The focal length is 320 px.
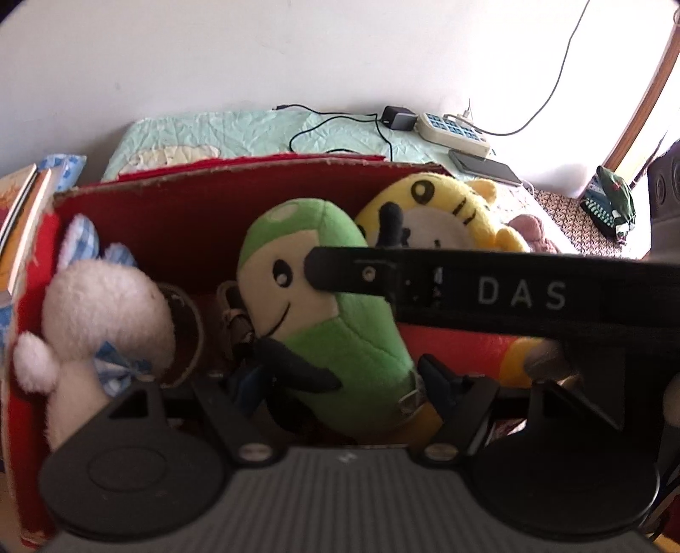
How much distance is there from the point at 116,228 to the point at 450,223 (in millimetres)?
213

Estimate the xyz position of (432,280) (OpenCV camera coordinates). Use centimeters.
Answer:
(2.1, -0.1, 8.0)

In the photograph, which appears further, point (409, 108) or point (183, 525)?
point (409, 108)

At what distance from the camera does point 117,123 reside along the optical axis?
0.412 metres

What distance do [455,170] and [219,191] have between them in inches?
18.83

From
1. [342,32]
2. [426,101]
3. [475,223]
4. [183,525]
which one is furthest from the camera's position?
[426,101]

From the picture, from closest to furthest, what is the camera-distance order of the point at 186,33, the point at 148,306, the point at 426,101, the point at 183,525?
the point at 183,525, the point at 148,306, the point at 186,33, the point at 426,101

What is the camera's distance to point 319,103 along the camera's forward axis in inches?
21.87

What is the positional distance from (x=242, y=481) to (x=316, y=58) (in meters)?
0.623

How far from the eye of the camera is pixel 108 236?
0.166 meters

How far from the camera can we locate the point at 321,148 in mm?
472

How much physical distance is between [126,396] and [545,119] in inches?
43.34

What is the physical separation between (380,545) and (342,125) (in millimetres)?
609

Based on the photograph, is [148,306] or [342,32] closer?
[148,306]

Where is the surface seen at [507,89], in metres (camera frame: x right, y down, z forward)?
(0.406, -0.504, 0.638)

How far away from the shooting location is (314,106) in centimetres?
55.7

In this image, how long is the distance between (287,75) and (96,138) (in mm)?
391

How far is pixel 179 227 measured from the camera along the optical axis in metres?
0.190

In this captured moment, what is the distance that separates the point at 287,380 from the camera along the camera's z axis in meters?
0.122

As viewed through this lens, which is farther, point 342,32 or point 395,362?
point 342,32

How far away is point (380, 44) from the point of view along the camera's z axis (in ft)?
1.594

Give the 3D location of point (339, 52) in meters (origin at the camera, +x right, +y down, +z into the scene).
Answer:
(-0.022, -0.430, 0.480)

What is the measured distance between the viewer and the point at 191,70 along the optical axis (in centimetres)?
40.9
